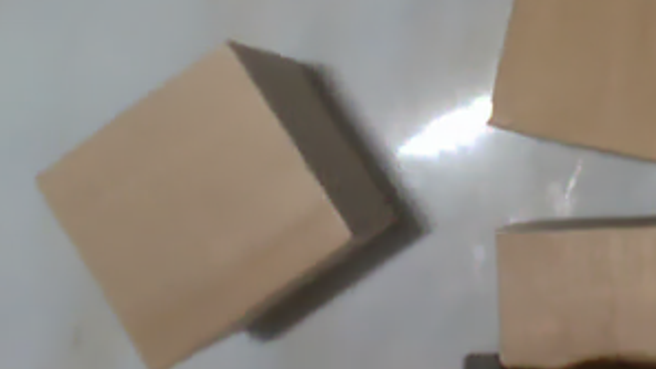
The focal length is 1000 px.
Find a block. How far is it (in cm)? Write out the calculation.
Location: (219, 195)
Endpoints: (147, 98), (279, 297)
Size in the image = sqrt((279 - 147)^2 + (297 - 98)^2) = 239 px
Real size ≈ 5.9 cm
Distance from the camera = focal length * real size / size in the image = 1000 * 5.9 / 239 = 24.7 cm
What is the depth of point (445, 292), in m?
0.29
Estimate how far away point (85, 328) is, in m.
0.31
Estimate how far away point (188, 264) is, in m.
0.24
